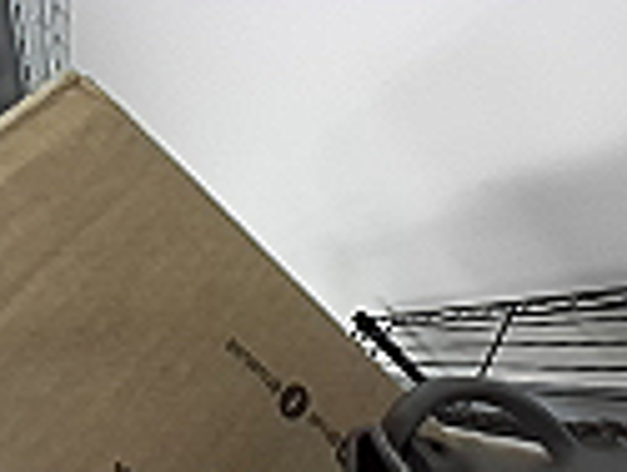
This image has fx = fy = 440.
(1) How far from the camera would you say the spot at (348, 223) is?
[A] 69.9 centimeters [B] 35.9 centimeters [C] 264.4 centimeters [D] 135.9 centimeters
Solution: A
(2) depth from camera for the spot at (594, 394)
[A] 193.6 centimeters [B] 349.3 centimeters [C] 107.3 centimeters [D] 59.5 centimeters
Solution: D
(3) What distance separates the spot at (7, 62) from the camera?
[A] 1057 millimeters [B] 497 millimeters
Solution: A
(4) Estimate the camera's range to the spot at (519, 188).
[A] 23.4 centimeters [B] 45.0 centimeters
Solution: B
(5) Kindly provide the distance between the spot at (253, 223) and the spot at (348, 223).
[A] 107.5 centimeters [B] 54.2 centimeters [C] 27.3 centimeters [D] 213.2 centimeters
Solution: C
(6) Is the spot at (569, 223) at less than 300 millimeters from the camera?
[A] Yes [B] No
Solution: B
